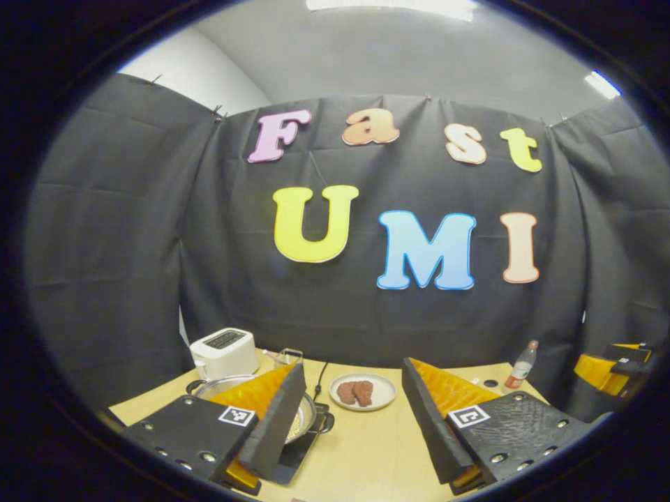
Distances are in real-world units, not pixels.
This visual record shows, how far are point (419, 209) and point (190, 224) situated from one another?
1114mm

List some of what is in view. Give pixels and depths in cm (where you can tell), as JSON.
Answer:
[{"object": "clear bottle", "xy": [520, 364]}, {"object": "white plate", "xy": [363, 391], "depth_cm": 56.0}, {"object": "small wire basket", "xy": [285, 358]}, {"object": "white toaster", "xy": [224, 352], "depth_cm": 54.8}, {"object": "pot", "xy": [308, 417]}, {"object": "black induction cooktop", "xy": [294, 452]}]

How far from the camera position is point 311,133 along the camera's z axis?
2.973ft

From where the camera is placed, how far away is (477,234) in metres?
0.744

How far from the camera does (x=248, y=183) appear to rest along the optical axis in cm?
95.4

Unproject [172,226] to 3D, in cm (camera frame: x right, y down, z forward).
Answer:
(-84.7, -14.7, 93.0)

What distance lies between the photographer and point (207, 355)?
500 millimetres

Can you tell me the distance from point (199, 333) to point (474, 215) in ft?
4.811

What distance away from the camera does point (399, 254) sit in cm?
80.0

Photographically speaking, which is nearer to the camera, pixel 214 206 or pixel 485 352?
pixel 485 352

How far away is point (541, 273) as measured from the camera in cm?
66.4

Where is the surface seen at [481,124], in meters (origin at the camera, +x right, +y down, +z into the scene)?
(0.687, -0.715, 0.741)

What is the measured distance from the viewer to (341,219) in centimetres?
85.1

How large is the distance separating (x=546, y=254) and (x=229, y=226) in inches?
57.85

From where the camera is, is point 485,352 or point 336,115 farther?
point 336,115

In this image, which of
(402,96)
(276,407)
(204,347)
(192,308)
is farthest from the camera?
(192,308)

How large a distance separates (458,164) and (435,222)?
0.320 m

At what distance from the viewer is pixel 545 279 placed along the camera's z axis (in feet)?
2.157
